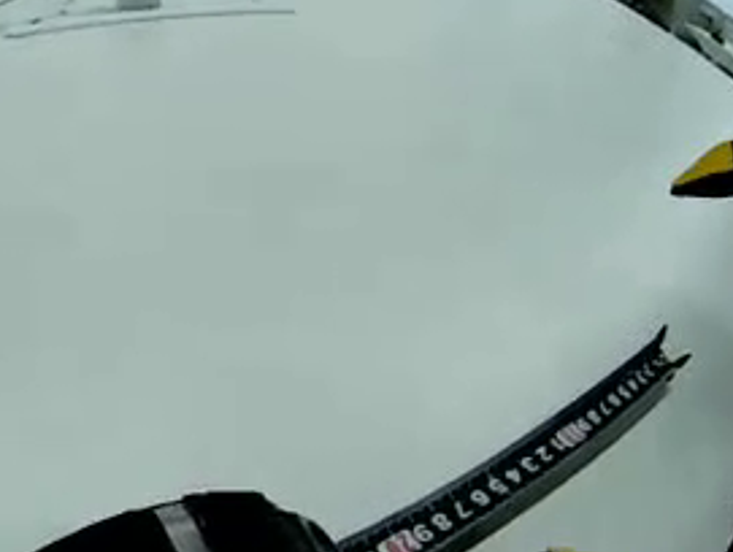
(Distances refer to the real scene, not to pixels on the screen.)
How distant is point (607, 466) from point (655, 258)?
0.203 m

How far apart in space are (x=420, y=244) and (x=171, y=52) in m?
0.259

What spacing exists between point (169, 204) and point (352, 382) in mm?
133

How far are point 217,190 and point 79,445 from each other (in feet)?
0.532

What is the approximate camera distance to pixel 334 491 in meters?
0.198

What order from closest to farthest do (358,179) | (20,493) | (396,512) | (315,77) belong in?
(20,493)
(396,512)
(358,179)
(315,77)

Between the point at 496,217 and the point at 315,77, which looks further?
the point at 315,77

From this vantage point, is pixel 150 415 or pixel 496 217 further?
pixel 496 217

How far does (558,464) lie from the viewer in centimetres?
22.1

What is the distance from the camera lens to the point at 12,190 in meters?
0.256

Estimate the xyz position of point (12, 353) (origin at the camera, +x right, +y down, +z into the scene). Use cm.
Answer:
(-13.7, 3.1, 19.4)

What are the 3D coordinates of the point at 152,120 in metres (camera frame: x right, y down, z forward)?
(-0.131, -0.099, 0.334)

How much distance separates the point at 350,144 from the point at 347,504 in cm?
24.2

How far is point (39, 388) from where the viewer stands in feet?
0.616

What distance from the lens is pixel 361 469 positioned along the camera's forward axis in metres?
0.207

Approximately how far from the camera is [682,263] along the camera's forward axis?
398 millimetres

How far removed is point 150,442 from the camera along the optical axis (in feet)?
0.619

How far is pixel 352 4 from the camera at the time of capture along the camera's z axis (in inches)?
24.32

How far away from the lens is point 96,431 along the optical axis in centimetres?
18.4

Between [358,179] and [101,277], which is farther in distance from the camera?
[358,179]

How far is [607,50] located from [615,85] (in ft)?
0.636

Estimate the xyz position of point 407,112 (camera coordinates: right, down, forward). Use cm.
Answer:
(3.4, -12.4, 43.0)

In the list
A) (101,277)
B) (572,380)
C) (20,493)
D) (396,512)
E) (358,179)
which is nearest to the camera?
(20,493)
